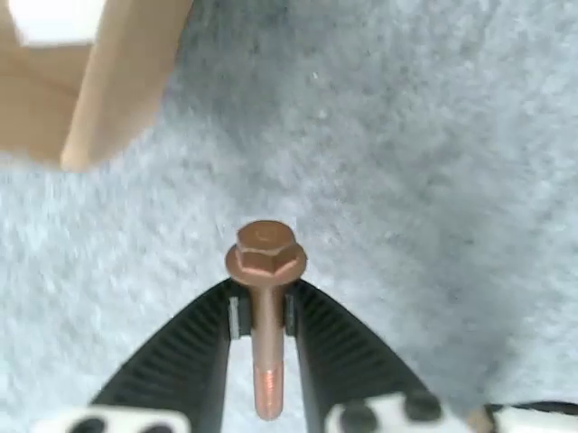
1. whether the copper hex-head bolt located at (264, 265) is farther from the viewer than the point at (548, 356)
(yes/no)
No.
2. For my depth test, please say which of the point at (333, 135) and the point at (462, 376) is the farther object.
The point at (462, 376).
3. What's the range from the camera to the point at (253, 78)? Measure in centimetres.
16.3 cm.
4. i need the depth for the point at (38, 125)
Measure in centimetres.
12.7 cm.
5. Depth to the point at (79, 366), please. Measure in centimetres.
22.3 cm.
